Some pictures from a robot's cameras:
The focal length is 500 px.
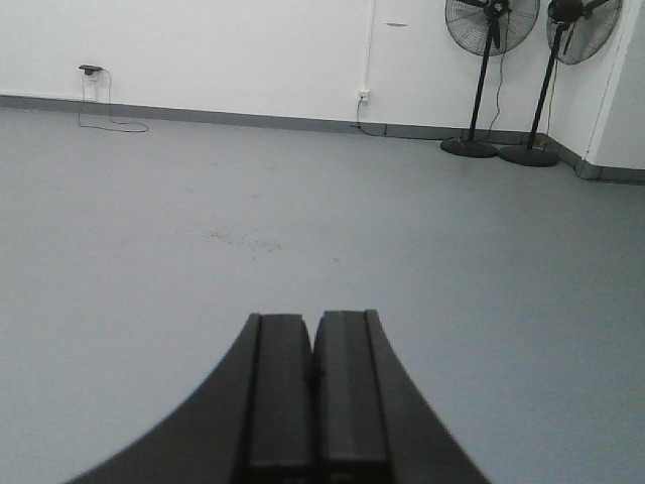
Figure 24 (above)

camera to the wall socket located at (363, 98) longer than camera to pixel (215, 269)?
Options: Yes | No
Yes
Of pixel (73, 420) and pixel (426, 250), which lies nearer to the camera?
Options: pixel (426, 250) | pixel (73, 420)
pixel (73, 420)
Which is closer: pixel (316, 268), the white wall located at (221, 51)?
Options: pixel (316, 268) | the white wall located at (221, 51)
pixel (316, 268)
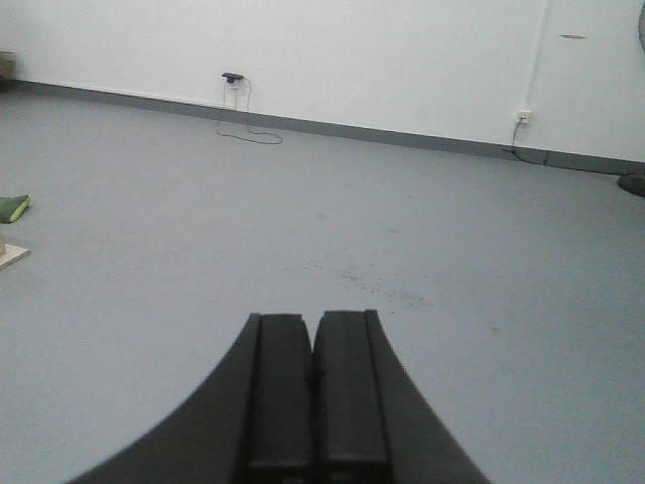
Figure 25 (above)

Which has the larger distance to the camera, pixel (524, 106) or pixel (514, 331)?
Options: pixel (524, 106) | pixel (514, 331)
pixel (524, 106)
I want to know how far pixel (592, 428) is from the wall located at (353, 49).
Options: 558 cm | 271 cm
271 cm
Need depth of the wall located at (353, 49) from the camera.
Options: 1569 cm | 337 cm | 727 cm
337 cm
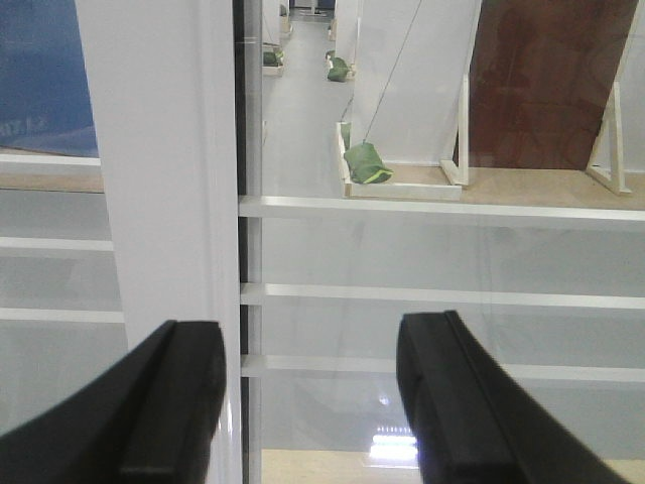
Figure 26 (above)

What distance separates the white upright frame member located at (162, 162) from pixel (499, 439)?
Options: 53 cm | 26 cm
26 cm
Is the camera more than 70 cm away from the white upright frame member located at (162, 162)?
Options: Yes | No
No
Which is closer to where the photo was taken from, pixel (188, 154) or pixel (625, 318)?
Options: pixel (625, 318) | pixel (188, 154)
pixel (188, 154)
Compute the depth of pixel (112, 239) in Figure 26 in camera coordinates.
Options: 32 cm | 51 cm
32 cm
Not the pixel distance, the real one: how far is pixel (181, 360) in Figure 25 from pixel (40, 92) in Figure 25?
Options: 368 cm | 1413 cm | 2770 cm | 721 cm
368 cm
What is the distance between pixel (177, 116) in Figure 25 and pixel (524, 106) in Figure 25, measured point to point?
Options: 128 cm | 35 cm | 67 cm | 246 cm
246 cm
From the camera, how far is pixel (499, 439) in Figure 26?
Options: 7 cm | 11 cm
7 cm
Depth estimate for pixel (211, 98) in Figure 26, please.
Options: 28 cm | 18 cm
28 cm
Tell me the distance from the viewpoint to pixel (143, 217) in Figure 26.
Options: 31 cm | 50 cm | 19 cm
31 cm
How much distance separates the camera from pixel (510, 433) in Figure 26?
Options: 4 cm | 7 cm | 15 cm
7 cm
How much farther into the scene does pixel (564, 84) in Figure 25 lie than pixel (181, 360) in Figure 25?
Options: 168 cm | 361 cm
168 cm
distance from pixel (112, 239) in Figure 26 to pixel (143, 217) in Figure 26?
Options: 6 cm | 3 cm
3 cm
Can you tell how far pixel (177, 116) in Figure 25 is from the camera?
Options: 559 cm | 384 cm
384 cm
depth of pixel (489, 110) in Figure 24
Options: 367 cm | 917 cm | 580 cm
367 cm
